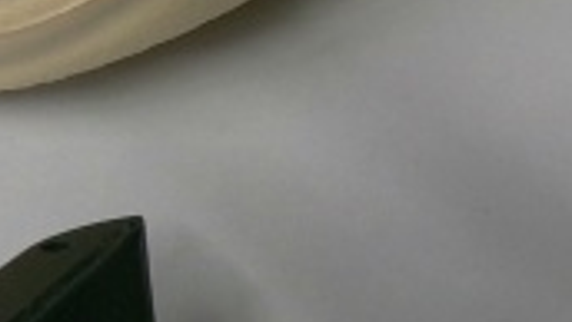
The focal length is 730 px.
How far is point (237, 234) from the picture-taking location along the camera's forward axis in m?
0.110

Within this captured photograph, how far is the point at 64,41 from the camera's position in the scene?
10.2 centimetres

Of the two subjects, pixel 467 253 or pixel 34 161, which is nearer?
pixel 467 253

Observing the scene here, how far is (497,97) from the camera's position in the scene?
11.3 centimetres

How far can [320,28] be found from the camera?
0.126m

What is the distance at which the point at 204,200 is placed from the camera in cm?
11.4

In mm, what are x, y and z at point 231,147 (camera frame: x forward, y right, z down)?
(118, -8, -2)

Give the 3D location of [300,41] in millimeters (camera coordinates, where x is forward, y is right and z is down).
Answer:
(125, 3, -20)

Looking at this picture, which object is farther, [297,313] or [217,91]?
[217,91]

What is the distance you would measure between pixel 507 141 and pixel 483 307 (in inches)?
1.07

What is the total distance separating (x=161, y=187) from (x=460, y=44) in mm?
53

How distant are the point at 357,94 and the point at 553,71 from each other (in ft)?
0.106

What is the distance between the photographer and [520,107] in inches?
4.38

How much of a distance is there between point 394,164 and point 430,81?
0.016 m

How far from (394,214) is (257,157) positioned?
2.4 cm

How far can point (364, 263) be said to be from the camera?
0.104 metres

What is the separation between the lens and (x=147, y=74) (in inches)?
5.00

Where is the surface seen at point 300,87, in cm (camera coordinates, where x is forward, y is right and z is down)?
(12.1, 0.3, -1.2)

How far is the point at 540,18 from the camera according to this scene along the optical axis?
11.9 centimetres

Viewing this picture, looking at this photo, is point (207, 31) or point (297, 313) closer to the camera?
point (297, 313)

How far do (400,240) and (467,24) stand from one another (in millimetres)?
41
